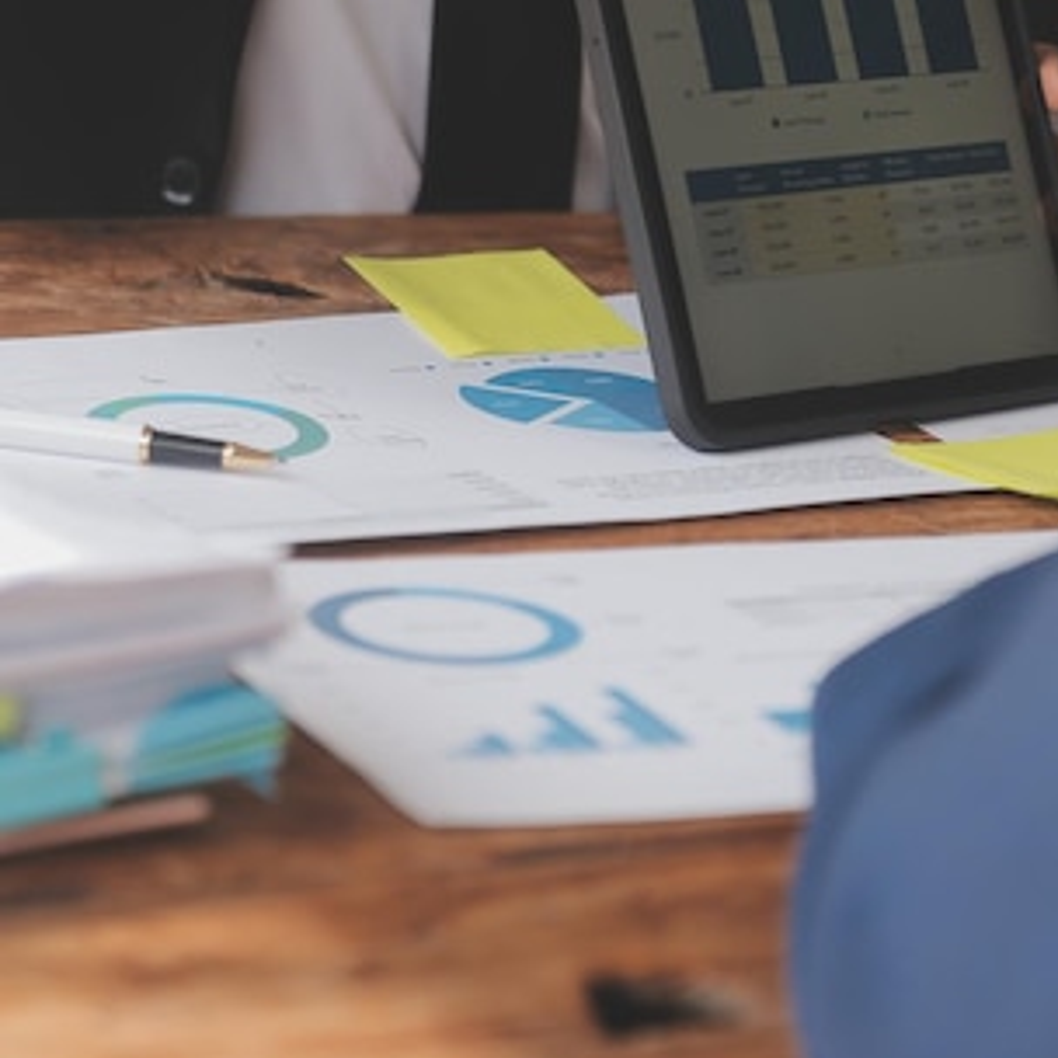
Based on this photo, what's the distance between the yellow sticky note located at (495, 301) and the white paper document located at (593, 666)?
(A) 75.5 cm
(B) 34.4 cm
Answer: B
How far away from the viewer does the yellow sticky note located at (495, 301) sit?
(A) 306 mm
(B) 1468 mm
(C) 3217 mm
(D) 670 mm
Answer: B
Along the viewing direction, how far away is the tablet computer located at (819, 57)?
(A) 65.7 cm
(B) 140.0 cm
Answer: B
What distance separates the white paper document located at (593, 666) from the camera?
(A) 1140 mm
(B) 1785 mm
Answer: A
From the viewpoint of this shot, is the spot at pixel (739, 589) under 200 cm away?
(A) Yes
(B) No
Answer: A
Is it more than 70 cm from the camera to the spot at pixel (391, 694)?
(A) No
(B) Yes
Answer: B
